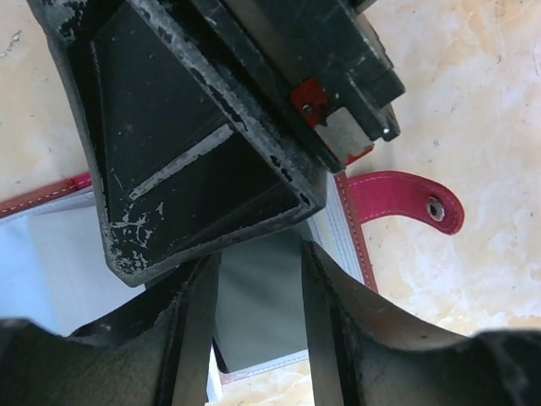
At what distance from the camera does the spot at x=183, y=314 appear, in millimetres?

83 millimetres

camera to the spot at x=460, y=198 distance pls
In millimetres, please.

201 millimetres

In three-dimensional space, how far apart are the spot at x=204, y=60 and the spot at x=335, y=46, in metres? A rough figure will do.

0.02 metres

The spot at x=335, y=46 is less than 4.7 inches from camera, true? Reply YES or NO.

YES

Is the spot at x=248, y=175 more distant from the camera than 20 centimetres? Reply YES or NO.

NO

